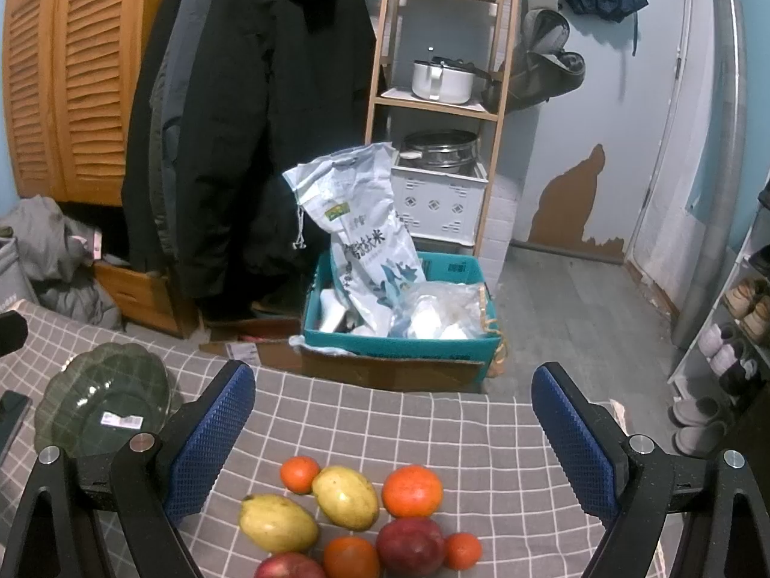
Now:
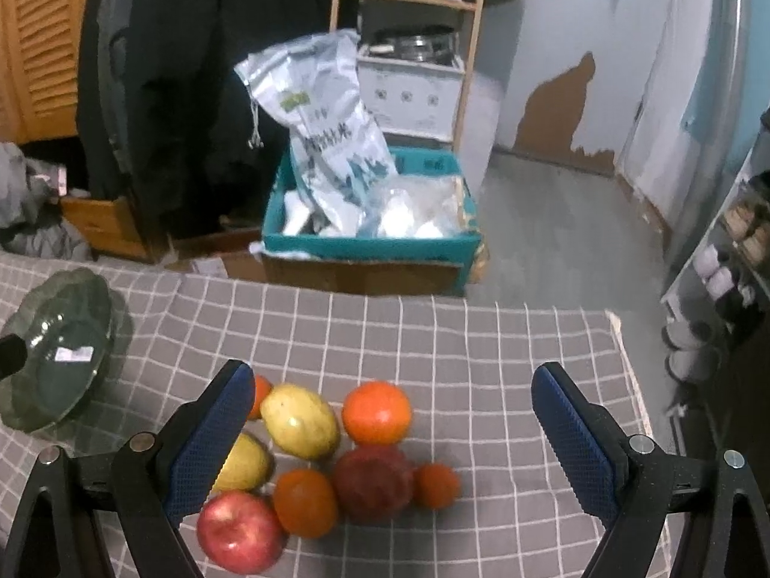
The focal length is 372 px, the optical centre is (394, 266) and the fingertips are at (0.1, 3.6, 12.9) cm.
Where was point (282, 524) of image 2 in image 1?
out of view
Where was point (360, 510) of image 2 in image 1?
[402, 569]
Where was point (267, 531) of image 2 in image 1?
out of view
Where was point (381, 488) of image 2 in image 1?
[420, 551]
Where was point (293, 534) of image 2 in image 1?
out of view
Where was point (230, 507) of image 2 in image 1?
[287, 565]
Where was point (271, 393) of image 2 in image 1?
[322, 473]
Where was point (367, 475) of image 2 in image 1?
[407, 541]
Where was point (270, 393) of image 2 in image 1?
[321, 473]
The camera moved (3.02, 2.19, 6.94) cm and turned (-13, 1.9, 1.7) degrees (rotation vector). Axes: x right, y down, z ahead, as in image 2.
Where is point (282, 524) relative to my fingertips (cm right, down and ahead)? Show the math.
In image 1: out of view, so can't triangulate
Depth by eye ≈ 23.6 cm
Right of the camera ≈ -9.1 cm
Down from the camera ≈ 20.7 cm
Offset = (right, down, depth) − fingertips = (-9.1, 20.7, 23.6) − (0.1, 3.6, 12.9) = (-9.2, 17.1, 10.7) cm
Would closing now pinch that exact spot? no
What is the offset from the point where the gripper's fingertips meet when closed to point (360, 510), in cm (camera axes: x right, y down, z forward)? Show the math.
In image 1: (402, 569)
Lens distortion: too large to triangulate
Depth by eye ≈ 24.7 cm
Right of the camera ≈ -2.7 cm
Down from the camera ≈ 19.2 cm
Offset = (right, down, depth) − fingertips = (-2.7, 19.2, 24.7) − (0.1, 3.6, 12.9) = (-2.8, 15.6, 11.8) cm
Would closing now pinch that exact spot? no
